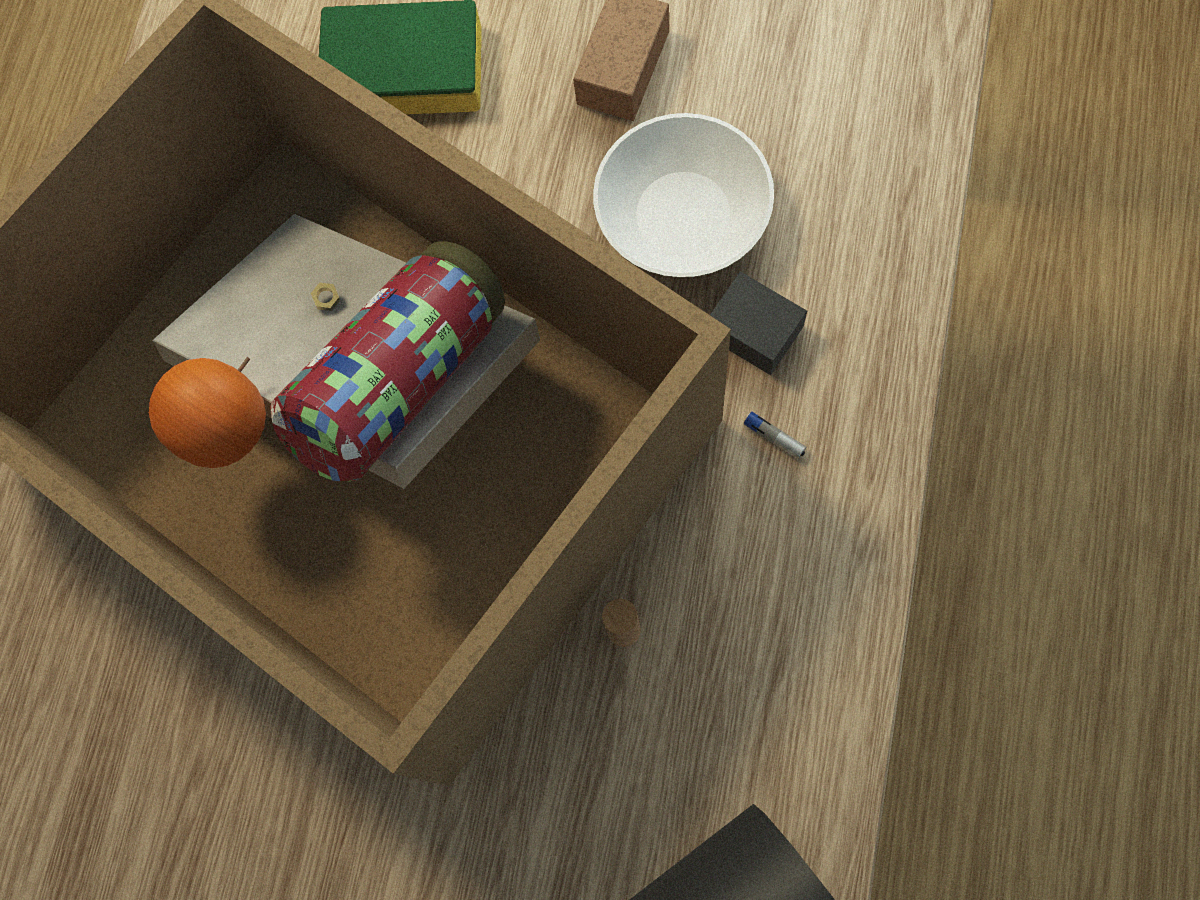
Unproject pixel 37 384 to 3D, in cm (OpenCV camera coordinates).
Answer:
(-38.3, -4.5, 91.0)

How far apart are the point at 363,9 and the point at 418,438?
36.7 cm

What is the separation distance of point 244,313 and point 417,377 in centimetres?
18.3

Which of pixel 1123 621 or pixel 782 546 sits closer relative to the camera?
pixel 782 546

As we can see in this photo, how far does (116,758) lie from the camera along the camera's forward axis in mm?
868

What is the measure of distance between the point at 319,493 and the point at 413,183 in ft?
0.72

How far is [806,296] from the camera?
0.93m

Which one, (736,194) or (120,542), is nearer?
(120,542)

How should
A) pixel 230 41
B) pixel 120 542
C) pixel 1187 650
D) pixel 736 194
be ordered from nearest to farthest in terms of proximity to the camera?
1. pixel 120 542
2. pixel 230 41
3. pixel 736 194
4. pixel 1187 650

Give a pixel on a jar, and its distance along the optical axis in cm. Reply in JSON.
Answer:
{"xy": [388, 362], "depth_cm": 75.7}

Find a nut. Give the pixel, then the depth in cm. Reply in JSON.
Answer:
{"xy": [325, 288], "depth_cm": 87.5}

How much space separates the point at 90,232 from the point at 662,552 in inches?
16.73

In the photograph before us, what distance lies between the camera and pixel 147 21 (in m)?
1.02

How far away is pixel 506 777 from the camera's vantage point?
33.46 inches

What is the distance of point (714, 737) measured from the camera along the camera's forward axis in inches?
33.43

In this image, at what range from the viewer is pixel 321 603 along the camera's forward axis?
2.905 feet

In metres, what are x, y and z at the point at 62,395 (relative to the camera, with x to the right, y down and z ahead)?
(-0.377, -0.038, 0.938)

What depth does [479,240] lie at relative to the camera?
86.9 centimetres

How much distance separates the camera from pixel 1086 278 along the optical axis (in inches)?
64.16
